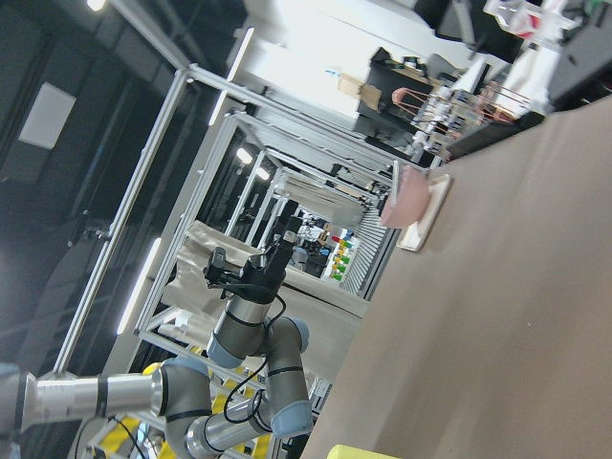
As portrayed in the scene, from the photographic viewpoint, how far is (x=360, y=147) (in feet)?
4.882

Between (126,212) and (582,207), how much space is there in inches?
55.97

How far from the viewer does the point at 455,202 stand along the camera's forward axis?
3.326ft

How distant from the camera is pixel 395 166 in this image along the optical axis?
4.509ft

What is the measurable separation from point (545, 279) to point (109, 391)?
3.086ft

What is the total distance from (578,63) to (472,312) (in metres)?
0.391

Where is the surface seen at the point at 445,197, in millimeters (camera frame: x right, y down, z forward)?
(353, -78, 1133)

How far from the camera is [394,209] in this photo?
1.252 meters

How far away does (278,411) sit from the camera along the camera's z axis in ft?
2.458

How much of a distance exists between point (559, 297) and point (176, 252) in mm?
1904

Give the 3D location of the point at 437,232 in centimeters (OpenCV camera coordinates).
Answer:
(31.1, 1.1, 105.5)

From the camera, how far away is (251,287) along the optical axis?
741mm

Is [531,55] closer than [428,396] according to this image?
No

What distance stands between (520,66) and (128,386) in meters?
1.426

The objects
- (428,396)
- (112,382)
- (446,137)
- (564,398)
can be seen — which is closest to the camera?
(564,398)

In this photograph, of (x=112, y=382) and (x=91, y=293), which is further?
(x=91, y=293)

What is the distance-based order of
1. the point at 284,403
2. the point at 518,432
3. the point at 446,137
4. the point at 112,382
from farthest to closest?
the point at 446,137 → the point at 112,382 → the point at 284,403 → the point at 518,432

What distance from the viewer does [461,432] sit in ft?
1.768

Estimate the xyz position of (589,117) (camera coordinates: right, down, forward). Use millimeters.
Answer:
(365, -143, 569)

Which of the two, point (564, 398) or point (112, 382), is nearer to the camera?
point (564, 398)

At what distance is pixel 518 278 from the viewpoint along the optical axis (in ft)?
1.853

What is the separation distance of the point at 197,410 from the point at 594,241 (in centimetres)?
87.7

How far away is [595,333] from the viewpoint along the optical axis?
15.23 inches
